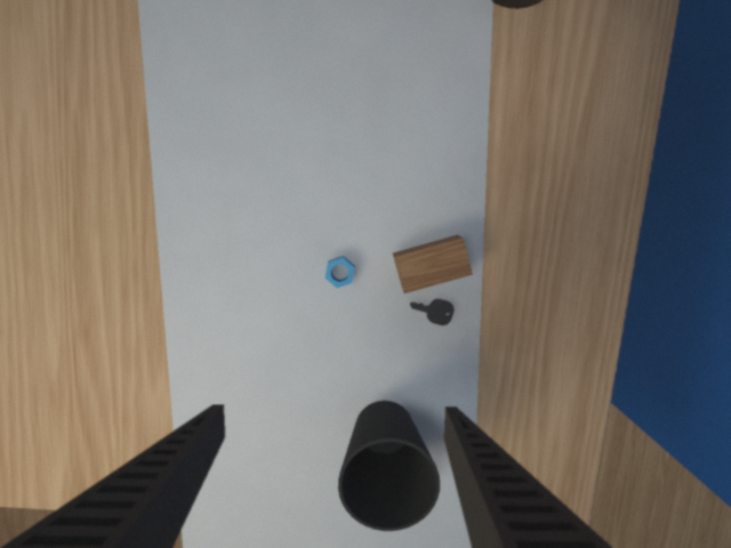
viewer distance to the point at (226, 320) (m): 0.469
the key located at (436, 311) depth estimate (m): 0.465
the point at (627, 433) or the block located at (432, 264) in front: block located at (432, 264)
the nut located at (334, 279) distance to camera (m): 0.451
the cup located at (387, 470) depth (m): 0.466
